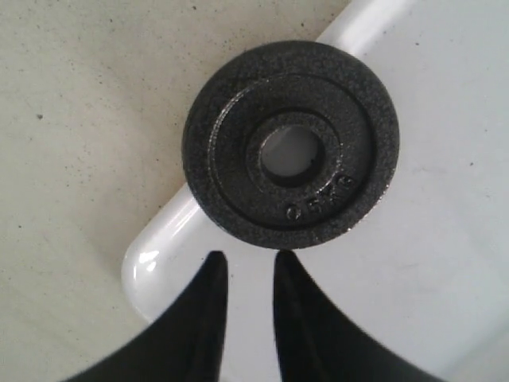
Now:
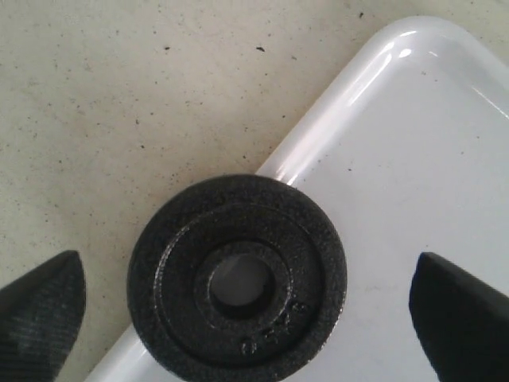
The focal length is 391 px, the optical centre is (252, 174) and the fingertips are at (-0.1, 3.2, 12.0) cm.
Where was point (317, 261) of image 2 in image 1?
[370, 137]
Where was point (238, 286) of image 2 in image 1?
[287, 158]
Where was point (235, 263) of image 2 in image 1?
[285, 135]
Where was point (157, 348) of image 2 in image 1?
[209, 206]
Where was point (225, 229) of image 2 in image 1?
[279, 99]
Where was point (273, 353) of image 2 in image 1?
[316, 220]
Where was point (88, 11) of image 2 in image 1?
out of view
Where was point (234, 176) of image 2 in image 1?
[293, 41]
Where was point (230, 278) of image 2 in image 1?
[279, 151]
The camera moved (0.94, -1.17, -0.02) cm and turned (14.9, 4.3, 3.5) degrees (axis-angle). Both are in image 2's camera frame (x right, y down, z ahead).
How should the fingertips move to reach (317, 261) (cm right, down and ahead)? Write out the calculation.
In image 1: (370, 137)
Lens distortion: small
Corrected for the turn = (370, 137) rotated by (-14.9, -4.3, -3.5) degrees = (340, 233)
Shift in y = 233 - 261 = -28 px
Pixels from centre = 233 - 174 = 59 px
Depth = (focal length * move down - pixels from centre * move ahead) / shift = (391 * (-1.17) - 59 * (-0.02)) / (-28) = (-457.47 - (-1.18)) / (-28) = -456.29 / (-28) = 16.3 cm
Right of the camera = (x - centre x) * depth / focal length = (317 - 252) * 16.3 / 391 = 2.7 cm
Down from the camera = (y - centre y) * depth / focal length = (261 - 174) * 16.3 / 391 = 3.6 cm
Offset = (right, down, depth) - fingertips = (2.7, 3.6, 16.3) - (-0.1, 3.2, 12.0) = (2.8, 0.4, 4.3) cm
Is that point where the fingertips would close? no
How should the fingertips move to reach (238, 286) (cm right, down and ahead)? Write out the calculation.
In image 1: (287, 158)
Lens distortion: small
Corrected for the turn = (287, 158) rotated by (-14.9, -4.3, -3.5) degrees = (260, 260)
Shift in y = 260 - 286 = -26 px
Pixels from centre = 260 - 174 = 86 px
Depth = (focal length * move down - pixels from centre * move ahead) / shift = (391 * (-1.17) - 86 * (-0.02)) / (-26) = (-457.47 - (-1.72)) / (-26) = -455.75 / (-26) = 17.5 cm
Right of the camera = (x - centre x) * depth / focal length = (238 - 252) * 17.5 / 391 = -0.6 cm
Down from the camera = (y - centre y) * depth / focal length = (286 - 174) * 17.5 / 391 = 5.0 cm
Offset = (right, down, depth) - fingertips = (-0.6, 5.0, 17.5) - (-0.1, 3.2, 12.0) = (-0.5, 1.8, 5.5) cm
Is that point where the fingertips would close? no
